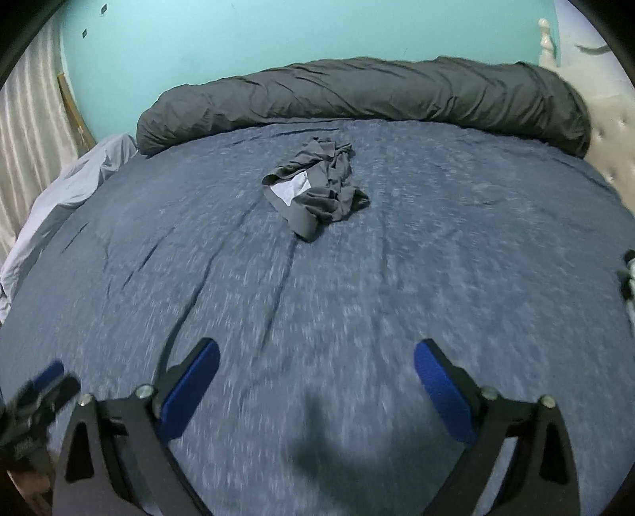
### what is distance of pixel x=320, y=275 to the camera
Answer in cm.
about 26.9 cm

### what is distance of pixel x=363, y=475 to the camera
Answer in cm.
about 13.9 cm

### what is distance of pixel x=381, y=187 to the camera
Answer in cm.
about 37.0 cm

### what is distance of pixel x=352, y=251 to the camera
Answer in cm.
about 28.7 cm

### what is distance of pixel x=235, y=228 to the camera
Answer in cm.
about 34.9 cm

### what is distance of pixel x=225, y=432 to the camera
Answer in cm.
about 17.3 cm

